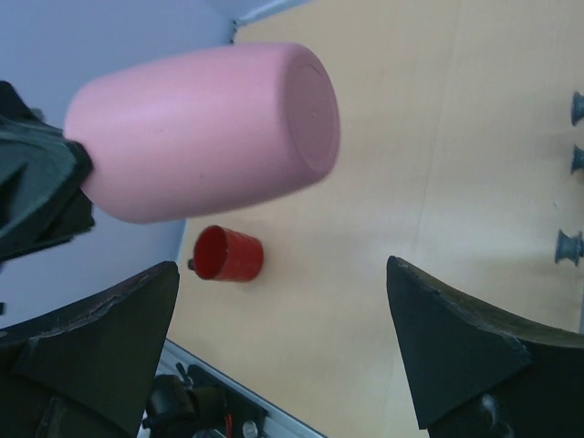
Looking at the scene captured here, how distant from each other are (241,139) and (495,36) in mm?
457

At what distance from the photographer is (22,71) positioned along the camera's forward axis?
573mm

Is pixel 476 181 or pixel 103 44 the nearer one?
pixel 476 181

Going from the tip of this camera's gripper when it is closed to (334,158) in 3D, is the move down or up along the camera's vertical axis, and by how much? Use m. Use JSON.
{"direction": "up", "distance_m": 0.046}

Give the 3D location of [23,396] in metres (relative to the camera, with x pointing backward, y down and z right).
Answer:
(-0.068, 0.033, -0.052)

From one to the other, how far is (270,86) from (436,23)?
48.4 cm

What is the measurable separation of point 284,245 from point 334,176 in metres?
0.138

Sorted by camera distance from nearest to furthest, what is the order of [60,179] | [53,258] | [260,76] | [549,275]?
1. [260,76]
2. [60,179]
3. [549,275]
4. [53,258]

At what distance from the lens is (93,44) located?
643 millimetres

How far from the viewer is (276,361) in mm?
545

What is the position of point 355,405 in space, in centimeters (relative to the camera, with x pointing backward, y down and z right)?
(-45.3, 23.3, 7.8)

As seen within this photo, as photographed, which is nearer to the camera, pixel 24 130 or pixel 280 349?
pixel 24 130

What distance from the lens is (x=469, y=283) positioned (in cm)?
40.0

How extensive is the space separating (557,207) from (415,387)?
0.347 meters

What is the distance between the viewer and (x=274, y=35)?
72.7 cm

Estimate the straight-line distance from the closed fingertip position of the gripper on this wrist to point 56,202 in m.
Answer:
0.107

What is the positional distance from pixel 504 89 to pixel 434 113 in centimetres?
8.1

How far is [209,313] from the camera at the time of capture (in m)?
0.667

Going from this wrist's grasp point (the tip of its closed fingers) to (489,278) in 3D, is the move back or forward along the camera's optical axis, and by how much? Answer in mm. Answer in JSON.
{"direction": "forward", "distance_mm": 239}

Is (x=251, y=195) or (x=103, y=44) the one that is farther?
(x=103, y=44)

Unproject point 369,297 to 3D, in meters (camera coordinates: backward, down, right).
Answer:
(-0.473, 0.099, 0.099)

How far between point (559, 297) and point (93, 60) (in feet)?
2.559

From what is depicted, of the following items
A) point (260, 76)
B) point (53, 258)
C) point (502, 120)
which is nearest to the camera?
point (260, 76)

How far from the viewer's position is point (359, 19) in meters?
0.588

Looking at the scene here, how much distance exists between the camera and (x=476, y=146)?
16.81 inches

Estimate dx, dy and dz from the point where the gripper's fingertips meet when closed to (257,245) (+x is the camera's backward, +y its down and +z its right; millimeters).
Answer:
(-459, 20, -55)

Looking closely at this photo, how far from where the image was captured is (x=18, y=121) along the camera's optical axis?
182 millimetres
